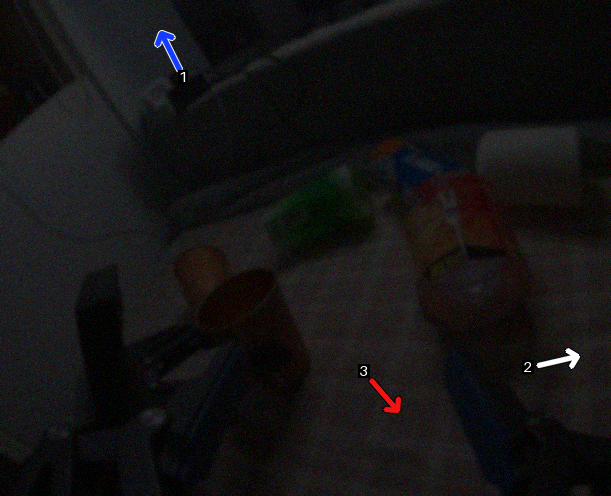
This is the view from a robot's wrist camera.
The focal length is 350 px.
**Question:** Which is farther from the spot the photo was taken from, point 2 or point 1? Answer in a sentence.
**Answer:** Between point 2 and point 1, the more distant from the lens is point 1.

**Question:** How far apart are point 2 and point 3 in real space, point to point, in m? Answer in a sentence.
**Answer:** Point 2 and point 3 sit about 0.134 metres from each other.

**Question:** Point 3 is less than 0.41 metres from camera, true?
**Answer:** Yes

